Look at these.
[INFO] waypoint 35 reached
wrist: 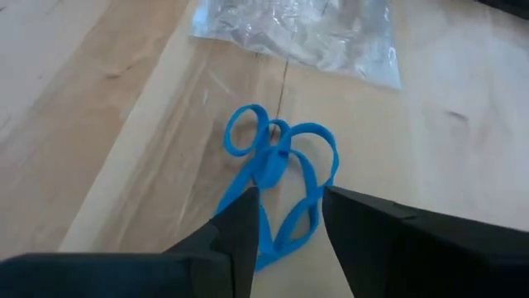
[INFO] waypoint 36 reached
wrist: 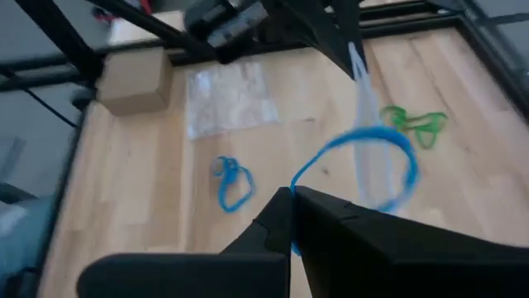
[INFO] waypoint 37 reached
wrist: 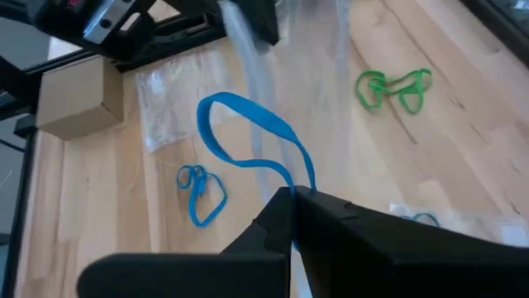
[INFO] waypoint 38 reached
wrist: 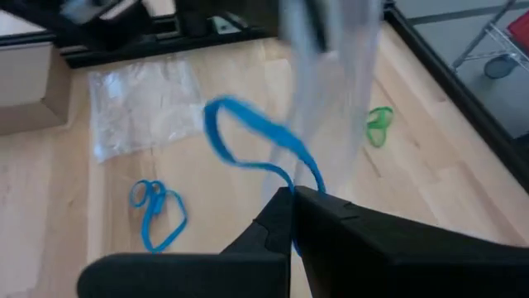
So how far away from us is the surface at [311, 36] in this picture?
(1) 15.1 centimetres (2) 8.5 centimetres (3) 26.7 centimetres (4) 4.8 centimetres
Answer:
(2) 8.5 centimetres
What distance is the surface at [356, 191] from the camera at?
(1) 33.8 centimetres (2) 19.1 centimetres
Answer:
(1) 33.8 centimetres
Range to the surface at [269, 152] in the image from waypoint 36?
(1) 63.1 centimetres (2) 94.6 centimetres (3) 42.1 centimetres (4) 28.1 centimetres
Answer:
(3) 42.1 centimetres
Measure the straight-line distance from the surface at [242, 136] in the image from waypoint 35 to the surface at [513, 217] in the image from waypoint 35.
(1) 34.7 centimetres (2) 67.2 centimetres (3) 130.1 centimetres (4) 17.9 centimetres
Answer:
(4) 17.9 centimetres
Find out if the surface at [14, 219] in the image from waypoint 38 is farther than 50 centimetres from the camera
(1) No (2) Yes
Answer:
(1) No
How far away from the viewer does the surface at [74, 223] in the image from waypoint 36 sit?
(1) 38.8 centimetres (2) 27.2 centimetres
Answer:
(1) 38.8 centimetres
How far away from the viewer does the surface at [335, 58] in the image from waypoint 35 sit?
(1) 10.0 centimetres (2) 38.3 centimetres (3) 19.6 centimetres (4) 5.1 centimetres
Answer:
(3) 19.6 centimetres
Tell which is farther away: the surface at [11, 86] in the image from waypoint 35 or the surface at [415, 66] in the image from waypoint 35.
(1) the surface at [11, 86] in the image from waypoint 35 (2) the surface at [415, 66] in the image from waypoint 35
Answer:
(2) the surface at [415, 66] in the image from waypoint 35
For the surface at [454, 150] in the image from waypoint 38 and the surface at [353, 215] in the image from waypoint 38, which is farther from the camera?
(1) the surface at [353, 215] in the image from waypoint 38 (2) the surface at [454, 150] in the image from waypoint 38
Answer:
(2) the surface at [454, 150] in the image from waypoint 38
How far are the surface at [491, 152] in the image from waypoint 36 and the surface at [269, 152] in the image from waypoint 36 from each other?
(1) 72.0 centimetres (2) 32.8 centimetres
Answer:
(2) 32.8 centimetres
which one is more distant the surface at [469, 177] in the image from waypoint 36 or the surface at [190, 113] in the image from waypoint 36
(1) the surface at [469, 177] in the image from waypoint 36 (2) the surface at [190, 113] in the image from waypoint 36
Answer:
(2) the surface at [190, 113] in the image from waypoint 36
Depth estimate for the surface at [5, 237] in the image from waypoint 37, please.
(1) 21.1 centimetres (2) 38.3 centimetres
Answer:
(2) 38.3 centimetres
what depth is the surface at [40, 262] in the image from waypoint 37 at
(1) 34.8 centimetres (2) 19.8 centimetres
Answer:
(1) 34.8 centimetres
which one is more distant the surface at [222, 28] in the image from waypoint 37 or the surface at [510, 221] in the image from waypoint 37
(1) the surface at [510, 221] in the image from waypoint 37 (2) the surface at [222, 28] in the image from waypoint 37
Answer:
(2) the surface at [222, 28] in the image from waypoint 37
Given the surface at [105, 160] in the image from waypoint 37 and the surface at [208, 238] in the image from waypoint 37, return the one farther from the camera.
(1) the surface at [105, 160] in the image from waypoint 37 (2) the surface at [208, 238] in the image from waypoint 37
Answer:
(1) the surface at [105, 160] in the image from waypoint 37
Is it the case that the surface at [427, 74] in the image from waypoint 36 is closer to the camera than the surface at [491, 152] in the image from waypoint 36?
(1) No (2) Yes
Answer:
(1) No
